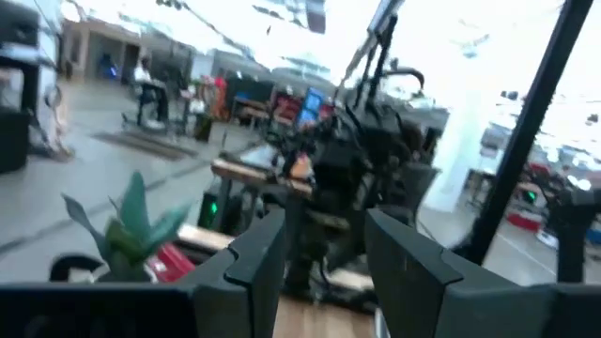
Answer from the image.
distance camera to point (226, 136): 5.37 m
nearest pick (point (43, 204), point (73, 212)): point (73, 212)
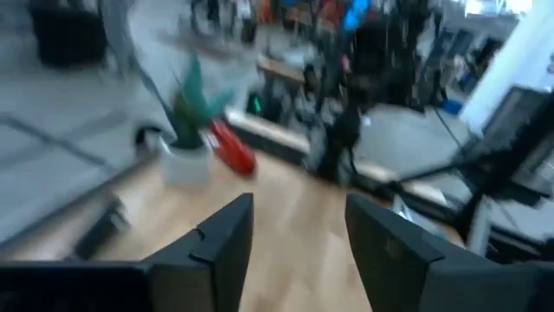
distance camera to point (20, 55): 2.89 m
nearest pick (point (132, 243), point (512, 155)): point (132, 243)
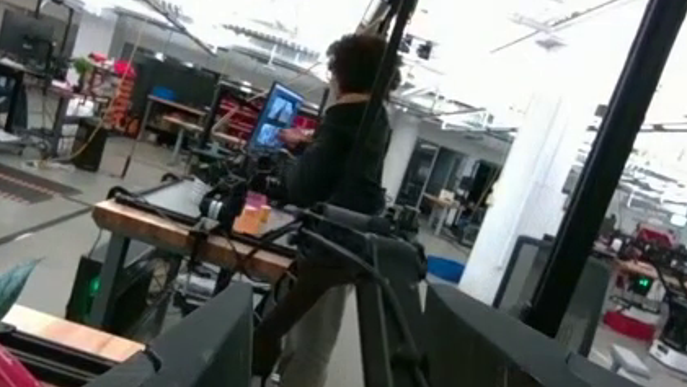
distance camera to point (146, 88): 5.19 m
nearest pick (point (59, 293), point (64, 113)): point (59, 293)
